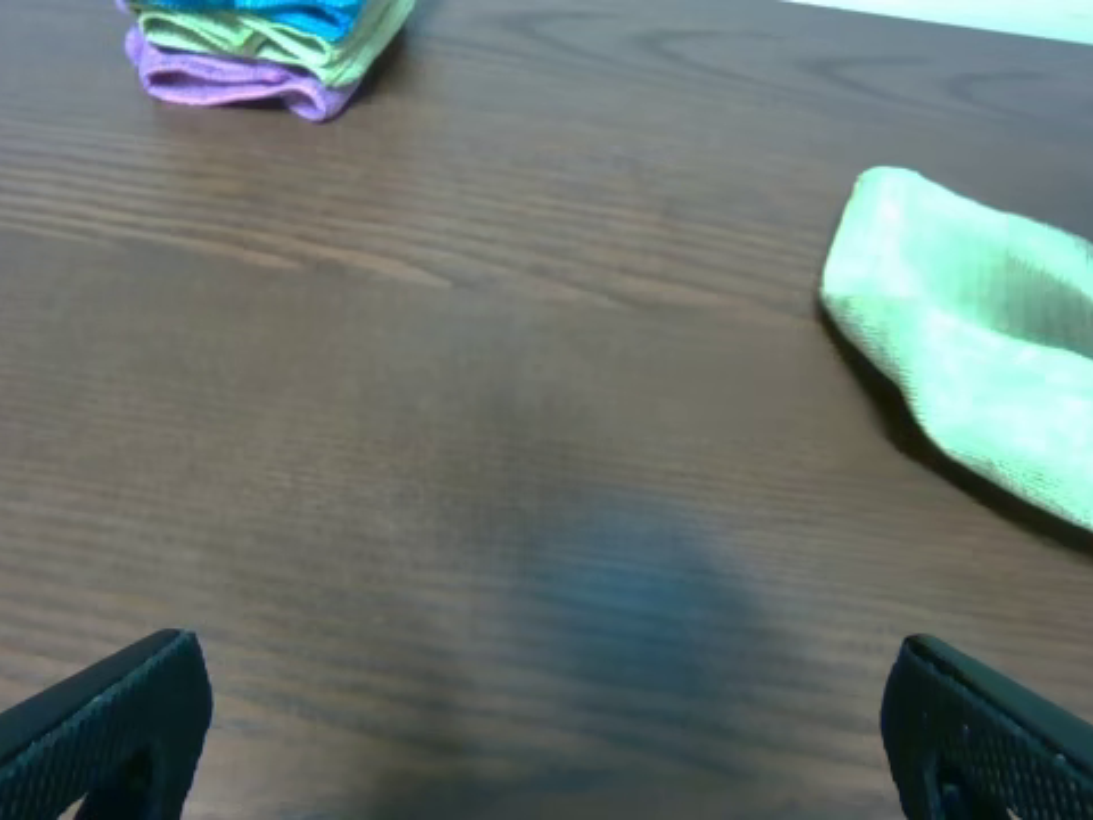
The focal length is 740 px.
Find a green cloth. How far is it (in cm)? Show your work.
Location: (208, 33)
Edges: (156, 45), (388, 43)
Size in pixels = sqrt((388 - 156)^2 + (45 - 43)^2) = 232 px
Real size: about 11.0 cm
Depth = focal length * real size / size in pixels = 740 * 11.0 / 232 = 35.1 cm
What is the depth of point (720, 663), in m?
0.22
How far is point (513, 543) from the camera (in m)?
0.24
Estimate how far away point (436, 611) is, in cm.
21.9
